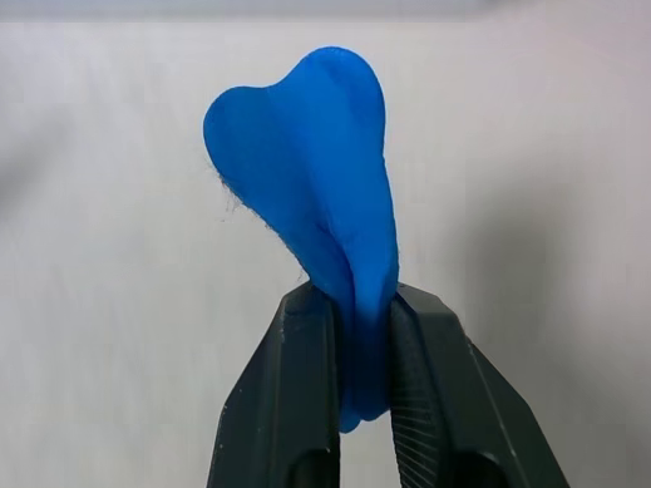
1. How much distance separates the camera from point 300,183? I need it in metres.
0.090 metres or so.
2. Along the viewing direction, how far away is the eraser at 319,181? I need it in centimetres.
Depth: 9.0 centimetres.
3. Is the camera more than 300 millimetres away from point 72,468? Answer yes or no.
No.
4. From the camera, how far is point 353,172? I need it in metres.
0.090 metres from the camera.
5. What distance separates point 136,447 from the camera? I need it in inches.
Looks like 6.0 inches.
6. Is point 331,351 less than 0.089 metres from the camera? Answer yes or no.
Yes.
